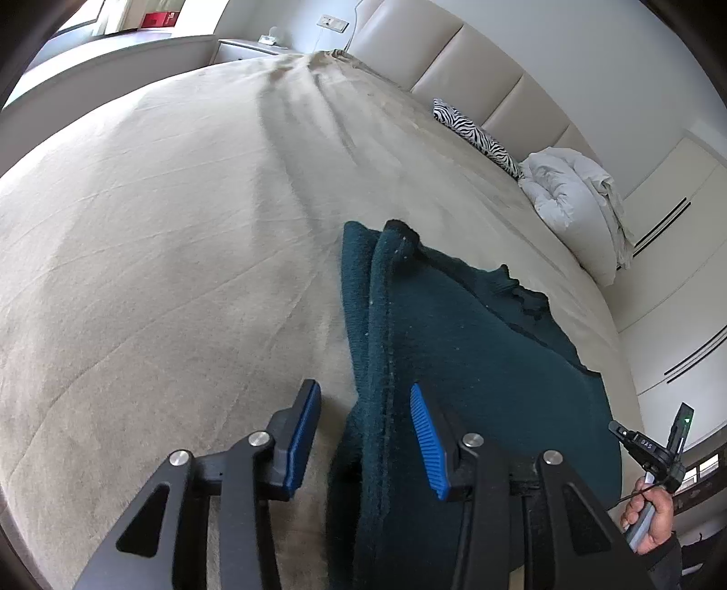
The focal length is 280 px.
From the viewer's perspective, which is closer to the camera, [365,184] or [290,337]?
[290,337]

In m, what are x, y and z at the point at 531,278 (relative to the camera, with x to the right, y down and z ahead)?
(0.297, -0.062, 0.419)

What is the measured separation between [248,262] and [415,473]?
0.139 m

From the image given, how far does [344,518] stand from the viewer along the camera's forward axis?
3.82 inches

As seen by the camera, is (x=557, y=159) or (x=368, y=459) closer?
(x=368, y=459)

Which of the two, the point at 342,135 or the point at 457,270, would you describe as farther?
the point at 342,135

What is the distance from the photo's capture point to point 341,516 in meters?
0.098

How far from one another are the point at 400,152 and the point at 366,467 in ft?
1.462

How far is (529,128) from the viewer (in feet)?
3.948

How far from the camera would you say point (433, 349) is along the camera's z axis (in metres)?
0.162

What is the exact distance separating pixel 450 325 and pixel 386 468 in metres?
0.107

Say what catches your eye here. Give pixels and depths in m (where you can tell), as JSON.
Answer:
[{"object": "dark teal knitted sweater", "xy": [477, 354], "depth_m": 0.183}, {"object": "beige bedsheet", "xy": [182, 250], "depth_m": 0.128}, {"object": "zebra-print pillow", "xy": [477, 136], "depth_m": 1.123}, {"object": "white folded duvet", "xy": [572, 195], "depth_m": 0.825}, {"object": "nightstand", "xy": [246, 48]}, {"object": "padded headboard", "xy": [455, 59]}]

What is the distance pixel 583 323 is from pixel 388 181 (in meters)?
0.578

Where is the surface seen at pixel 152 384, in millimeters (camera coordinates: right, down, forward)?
(-87, 29, 91)

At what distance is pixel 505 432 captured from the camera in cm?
16.6

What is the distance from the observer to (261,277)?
0.482 ft

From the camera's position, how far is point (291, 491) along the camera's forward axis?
0.063 metres

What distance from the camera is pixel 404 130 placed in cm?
52.8
